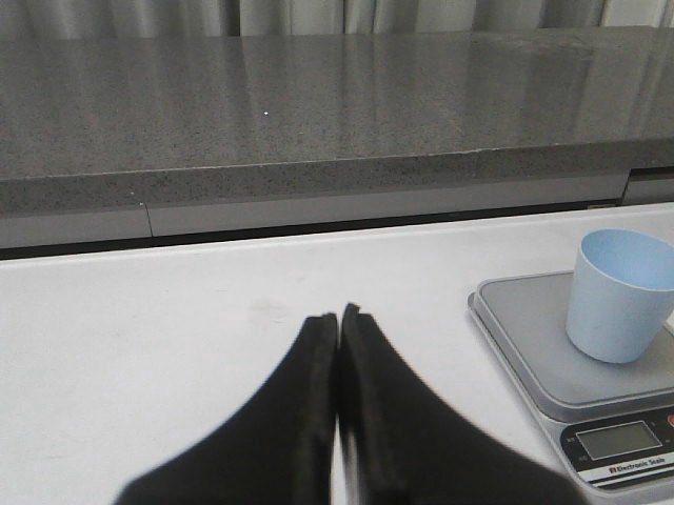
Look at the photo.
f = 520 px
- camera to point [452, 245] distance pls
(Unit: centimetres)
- 59.3 cm
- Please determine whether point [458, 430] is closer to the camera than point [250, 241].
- yes
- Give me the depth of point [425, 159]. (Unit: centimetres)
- 57.7 cm
